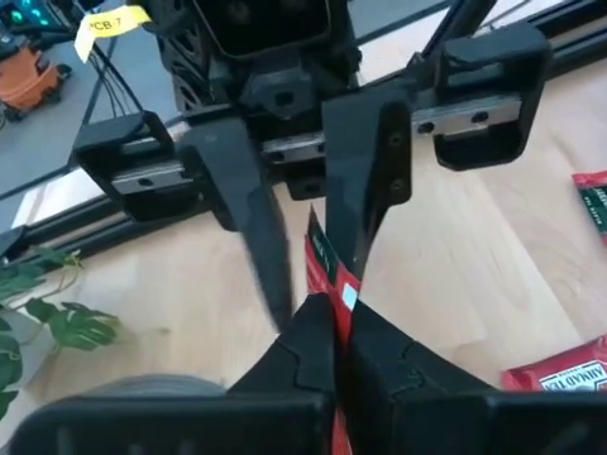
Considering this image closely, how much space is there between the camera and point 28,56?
3.288 metres

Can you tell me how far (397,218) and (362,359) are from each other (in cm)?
27.1

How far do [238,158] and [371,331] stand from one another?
8.6 centimetres

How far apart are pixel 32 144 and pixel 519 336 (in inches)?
137.78

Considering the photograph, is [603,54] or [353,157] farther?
[603,54]

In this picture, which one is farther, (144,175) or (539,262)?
(539,262)

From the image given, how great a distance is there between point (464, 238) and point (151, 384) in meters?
0.268

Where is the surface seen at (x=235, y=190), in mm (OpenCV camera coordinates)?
(-24, -13, 143)

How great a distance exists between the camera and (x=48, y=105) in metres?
3.306

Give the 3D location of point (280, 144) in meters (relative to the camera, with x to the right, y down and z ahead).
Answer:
(-0.010, -0.033, 0.166)

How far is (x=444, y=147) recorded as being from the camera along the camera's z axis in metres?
0.185

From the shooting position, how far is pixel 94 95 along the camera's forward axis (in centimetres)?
308.0

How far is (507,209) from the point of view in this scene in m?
0.304

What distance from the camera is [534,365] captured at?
0.771ft

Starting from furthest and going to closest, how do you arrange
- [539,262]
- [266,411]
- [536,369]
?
[539,262]
[536,369]
[266,411]

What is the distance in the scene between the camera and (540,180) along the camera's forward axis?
310 mm

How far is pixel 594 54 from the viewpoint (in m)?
0.355
